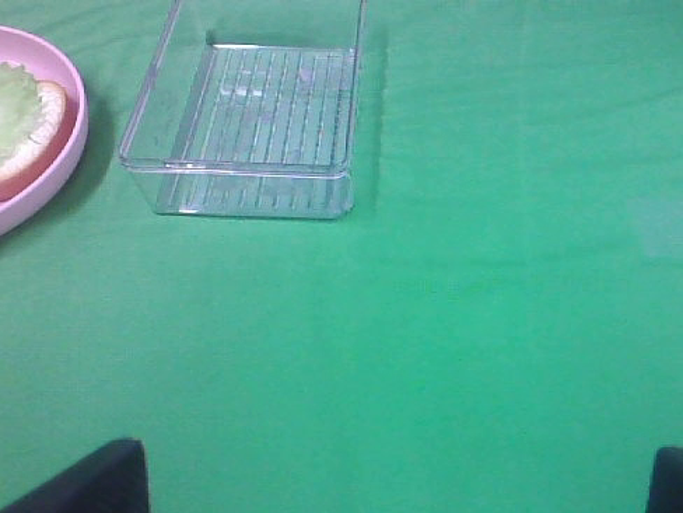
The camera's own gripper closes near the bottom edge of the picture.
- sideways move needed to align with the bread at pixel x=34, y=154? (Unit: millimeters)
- 216 millimeters to the left
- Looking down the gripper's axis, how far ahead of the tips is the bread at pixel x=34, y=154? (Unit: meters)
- Approximately 0.336 meters
